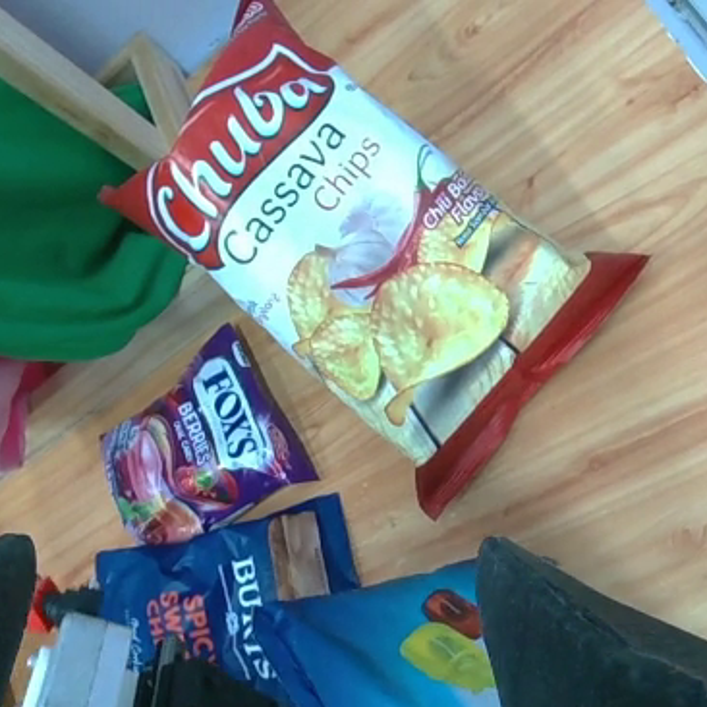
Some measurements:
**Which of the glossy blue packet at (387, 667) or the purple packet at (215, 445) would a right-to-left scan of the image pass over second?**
the purple packet

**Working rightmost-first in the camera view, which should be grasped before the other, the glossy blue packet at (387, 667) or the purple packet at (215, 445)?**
the glossy blue packet

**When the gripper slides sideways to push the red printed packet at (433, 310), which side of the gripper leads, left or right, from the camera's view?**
right

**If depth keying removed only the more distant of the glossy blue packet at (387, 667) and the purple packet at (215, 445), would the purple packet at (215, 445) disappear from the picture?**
yes

